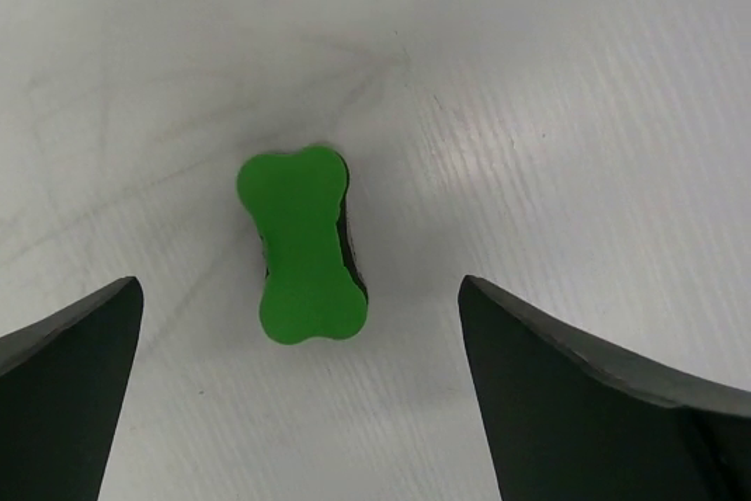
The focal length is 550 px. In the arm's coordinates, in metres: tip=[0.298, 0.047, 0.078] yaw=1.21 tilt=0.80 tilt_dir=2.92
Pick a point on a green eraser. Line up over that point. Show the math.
Green eraser: at (291, 192)
Going straight down, the gripper lands at: (321, 263)
Offset right in the image ≈ -0.012 m
Offset up in the image ≈ 0.025 m
Image right, in the arm's axes = (cos(yaw), sin(yaw)) = (cos(1.21), sin(1.21)) = (0.353, 0.936)
Image up, in the arm's axes = (-sin(yaw), cos(yaw)) = (-0.936, 0.353)
Move = offset right × image right + offset up × image up = -0.012 × (0.353, 0.936) + 0.025 × (-0.936, 0.353) = (-0.028, -0.002) m
Goal = tip + move = (0.298, 0.047) + (-0.028, -0.002) = (0.270, 0.045) m
Distance to move = √((-0.028)² + (-0.002)²) = 0.028 m
Lined up already (within 0.02 m)? 0.028 ≥ 0.02, so no
